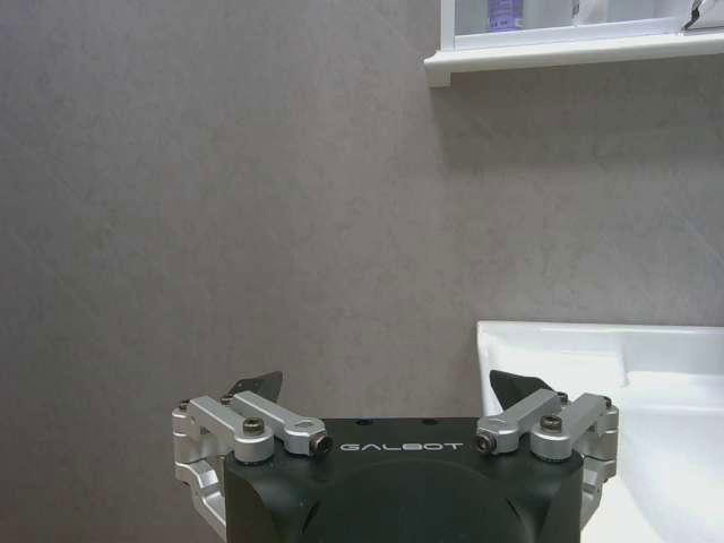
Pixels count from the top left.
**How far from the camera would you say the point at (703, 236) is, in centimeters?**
It's 20.4 centimeters away.

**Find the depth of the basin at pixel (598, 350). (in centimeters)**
Approximately 21.2 centimeters.

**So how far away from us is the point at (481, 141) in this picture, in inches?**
I'd say 8.4 inches.

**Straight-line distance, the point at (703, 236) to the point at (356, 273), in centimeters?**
That's roughly 16.5 centimeters.

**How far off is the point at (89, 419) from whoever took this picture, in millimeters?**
Looks like 294 millimeters.

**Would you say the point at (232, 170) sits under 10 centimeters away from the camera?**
No.

